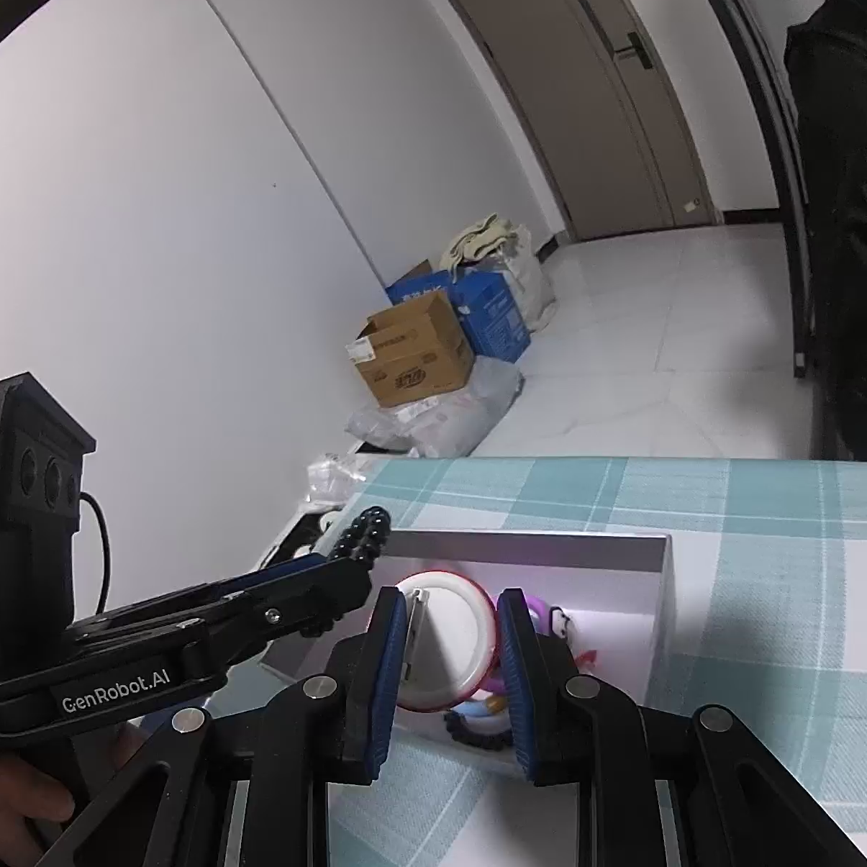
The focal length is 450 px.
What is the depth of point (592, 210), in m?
1.977
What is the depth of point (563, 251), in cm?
213.4
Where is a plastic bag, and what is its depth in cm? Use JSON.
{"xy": [450, 424], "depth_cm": 106.9}
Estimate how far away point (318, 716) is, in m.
0.070
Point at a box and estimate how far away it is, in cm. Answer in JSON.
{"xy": [411, 352], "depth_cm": 108.3}
